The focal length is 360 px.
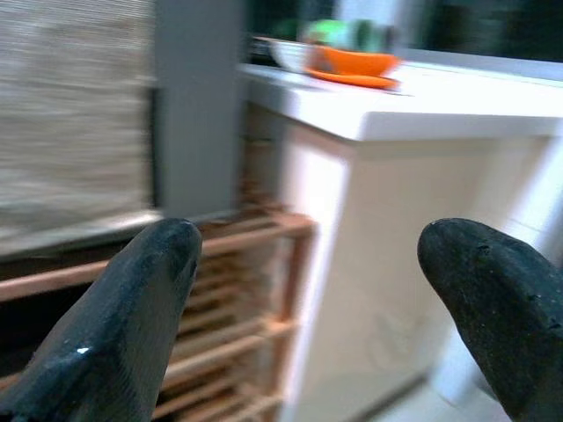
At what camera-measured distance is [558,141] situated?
0.758 meters

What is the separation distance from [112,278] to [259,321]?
545mm

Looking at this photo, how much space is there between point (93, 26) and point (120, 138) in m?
0.090

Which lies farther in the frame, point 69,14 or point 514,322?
point 69,14

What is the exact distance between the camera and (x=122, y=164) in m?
0.328

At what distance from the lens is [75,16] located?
0.267m

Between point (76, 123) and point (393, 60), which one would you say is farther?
point (393, 60)

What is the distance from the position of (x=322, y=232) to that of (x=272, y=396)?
0.367 m

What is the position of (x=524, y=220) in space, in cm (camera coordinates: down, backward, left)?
(3.0, -78.0, -54.2)

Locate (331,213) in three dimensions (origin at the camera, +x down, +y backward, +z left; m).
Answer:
(0.009, -0.472, -0.067)

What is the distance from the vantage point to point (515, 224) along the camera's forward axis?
0.790 metres

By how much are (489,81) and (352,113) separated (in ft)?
2.255

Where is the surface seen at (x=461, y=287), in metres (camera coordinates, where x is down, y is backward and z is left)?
(0.019, -0.083, -0.042)

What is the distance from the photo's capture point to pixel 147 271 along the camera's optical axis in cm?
6.9

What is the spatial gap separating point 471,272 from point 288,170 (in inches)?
17.19

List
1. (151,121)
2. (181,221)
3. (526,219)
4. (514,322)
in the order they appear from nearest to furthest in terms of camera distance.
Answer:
(514,322) → (181,221) → (151,121) → (526,219)

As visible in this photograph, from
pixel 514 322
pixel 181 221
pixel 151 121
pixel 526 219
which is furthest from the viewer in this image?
pixel 526 219

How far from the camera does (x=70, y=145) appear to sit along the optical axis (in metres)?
0.296

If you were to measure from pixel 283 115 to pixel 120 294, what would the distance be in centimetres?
45.4

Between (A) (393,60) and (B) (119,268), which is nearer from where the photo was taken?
(B) (119,268)

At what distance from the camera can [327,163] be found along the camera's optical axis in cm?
45.1

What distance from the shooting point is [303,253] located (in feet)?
1.684

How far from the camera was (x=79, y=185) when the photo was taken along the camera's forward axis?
0.312 metres
